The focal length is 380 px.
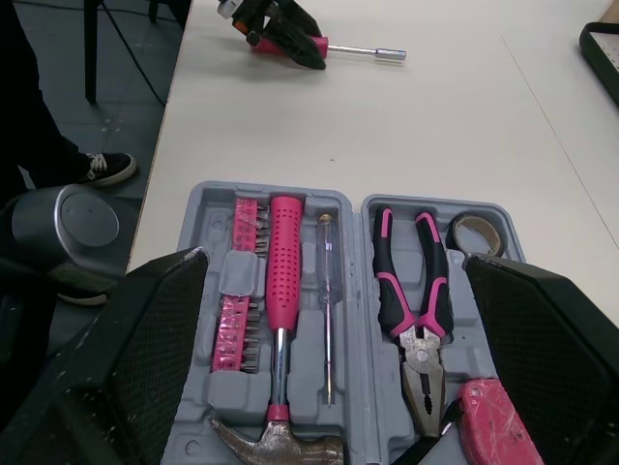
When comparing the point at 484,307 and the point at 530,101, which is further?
the point at 530,101

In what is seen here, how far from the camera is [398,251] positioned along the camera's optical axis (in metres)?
0.275

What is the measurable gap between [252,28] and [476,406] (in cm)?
36.2

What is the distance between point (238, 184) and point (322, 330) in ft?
0.395

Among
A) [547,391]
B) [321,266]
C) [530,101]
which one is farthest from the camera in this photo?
[530,101]

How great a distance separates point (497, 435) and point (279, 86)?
1.095 ft

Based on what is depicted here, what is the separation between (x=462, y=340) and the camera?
0.241 metres

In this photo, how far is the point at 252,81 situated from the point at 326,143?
106 millimetres

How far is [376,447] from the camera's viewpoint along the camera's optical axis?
195mm

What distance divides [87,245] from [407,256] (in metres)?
0.272

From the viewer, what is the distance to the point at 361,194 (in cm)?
31.2

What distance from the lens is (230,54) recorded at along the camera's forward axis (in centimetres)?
39.7

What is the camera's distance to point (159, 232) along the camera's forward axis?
273 millimetres

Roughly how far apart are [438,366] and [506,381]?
0.497ft

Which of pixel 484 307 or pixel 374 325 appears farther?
pixel 374 325

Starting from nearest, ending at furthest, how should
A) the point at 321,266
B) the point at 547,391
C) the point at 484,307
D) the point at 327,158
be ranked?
the point at 547,391, the point at 484,307, the point at 321,266, the point at 327,158

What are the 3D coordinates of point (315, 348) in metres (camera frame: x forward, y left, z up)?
(0.222, -0.003, -0.067)

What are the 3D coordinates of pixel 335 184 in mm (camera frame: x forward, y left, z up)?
(315, -20, 41)

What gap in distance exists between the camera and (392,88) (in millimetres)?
392

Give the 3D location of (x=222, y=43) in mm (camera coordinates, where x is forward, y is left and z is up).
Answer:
(406, 95, 205)

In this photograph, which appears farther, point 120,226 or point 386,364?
point 120,226

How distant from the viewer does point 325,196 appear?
0.278m

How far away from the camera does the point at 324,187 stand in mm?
312
